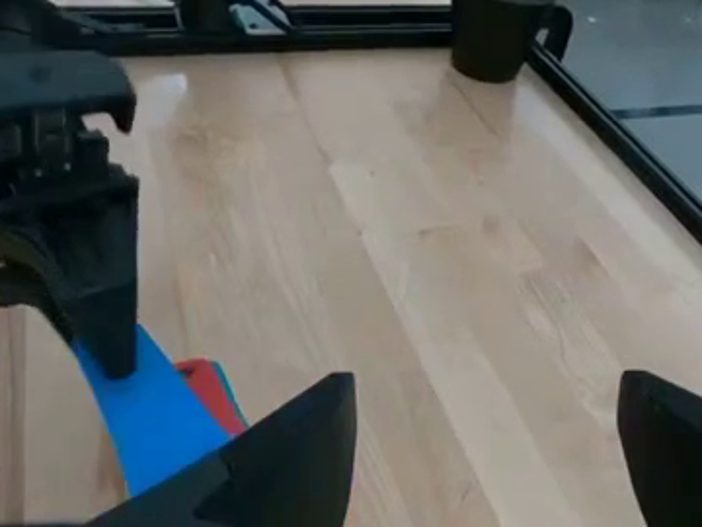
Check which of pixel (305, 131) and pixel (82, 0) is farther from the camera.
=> pixel (82, 0)
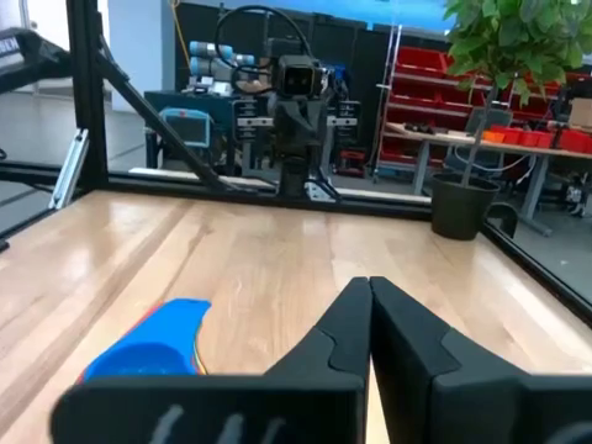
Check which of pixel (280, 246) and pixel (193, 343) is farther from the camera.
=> pixel (280, 246)
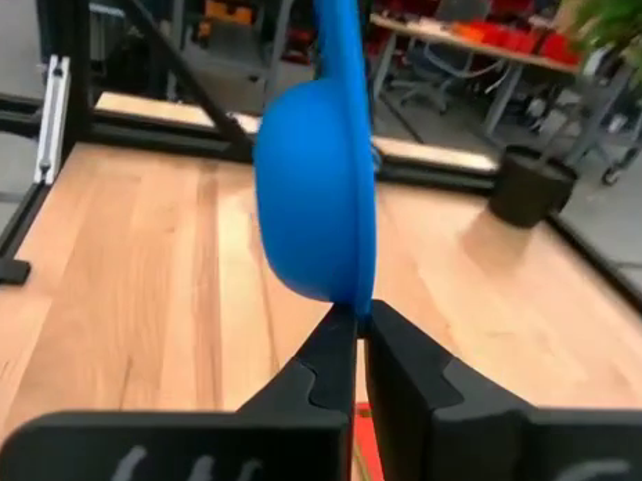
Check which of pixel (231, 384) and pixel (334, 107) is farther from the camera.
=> pixel (231, 384)
